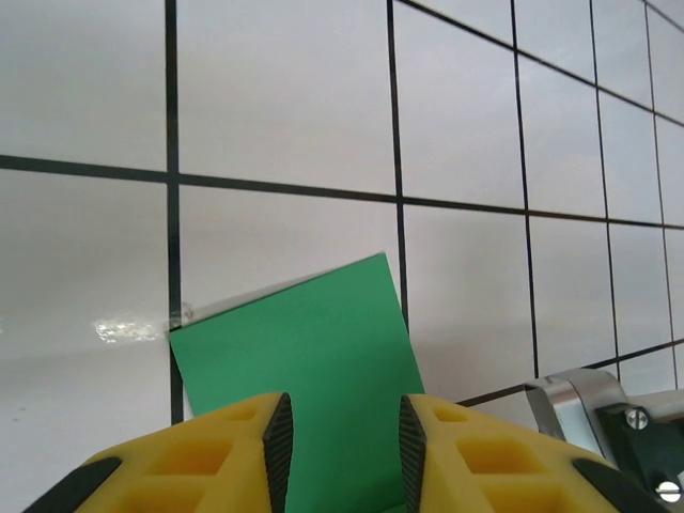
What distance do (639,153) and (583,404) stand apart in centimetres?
30.1

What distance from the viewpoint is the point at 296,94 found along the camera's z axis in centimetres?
16.9

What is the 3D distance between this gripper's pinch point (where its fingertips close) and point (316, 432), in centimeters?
7.8

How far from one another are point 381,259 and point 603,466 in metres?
0.129

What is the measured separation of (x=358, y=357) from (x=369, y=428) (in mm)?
30

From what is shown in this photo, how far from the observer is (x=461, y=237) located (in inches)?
8.52

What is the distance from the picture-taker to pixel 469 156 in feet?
0.737

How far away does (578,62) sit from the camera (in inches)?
11.72

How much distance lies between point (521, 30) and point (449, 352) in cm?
20.4

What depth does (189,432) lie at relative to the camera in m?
0.072

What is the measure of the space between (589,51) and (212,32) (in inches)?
11.29

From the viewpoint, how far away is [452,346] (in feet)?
0.681

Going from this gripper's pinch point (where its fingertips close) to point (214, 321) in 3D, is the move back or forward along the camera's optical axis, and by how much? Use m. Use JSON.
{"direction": "forward", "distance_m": 0.051}

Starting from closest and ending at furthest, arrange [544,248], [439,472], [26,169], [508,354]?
[439,472]
[26,169]
[508,354]
[544,248]

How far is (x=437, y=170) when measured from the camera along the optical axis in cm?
21.0

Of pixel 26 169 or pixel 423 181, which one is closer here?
pixel 26 169

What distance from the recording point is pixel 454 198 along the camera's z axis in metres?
0.216

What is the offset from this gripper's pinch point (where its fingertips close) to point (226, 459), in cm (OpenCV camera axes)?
(-1.9, -0.4, -2.9)

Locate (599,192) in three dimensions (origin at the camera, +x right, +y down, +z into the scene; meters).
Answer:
(0.186, -0.047, 0.301)

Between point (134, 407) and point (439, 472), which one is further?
point (134, 407)

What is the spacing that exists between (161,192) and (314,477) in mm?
119

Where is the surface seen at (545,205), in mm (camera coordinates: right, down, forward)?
(128, -33, 262)

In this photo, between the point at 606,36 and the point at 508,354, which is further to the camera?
the point at 606,36

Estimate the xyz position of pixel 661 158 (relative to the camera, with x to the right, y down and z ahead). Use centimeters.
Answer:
(28.2, -8.8, 36.8)

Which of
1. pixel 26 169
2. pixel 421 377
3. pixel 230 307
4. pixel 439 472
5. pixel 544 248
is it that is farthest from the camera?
pixel 544 248

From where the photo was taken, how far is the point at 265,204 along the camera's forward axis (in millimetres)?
159

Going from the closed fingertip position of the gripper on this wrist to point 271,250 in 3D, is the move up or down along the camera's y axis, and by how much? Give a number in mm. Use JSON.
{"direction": "up", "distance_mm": 37}
